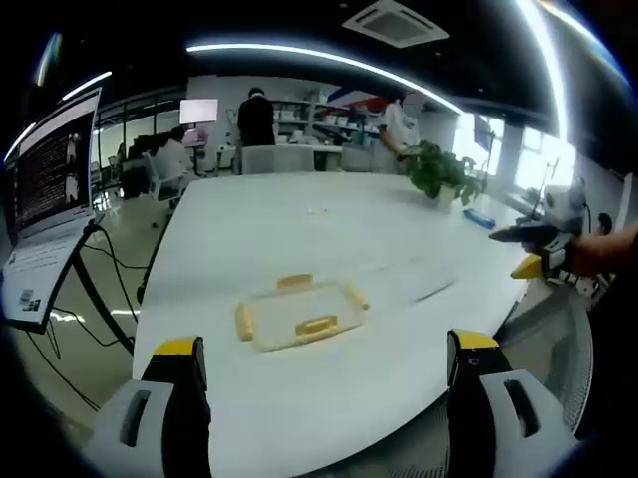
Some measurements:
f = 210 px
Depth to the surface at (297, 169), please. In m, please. 1.242 meters
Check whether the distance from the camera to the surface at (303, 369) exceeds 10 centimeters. Yes
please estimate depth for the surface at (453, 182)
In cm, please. 79.5 centimeters
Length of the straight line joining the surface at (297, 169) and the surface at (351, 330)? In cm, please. 112.4 centimeters
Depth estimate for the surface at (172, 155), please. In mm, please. 1674 millimeters
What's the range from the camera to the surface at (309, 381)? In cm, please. 21.2 centimeters
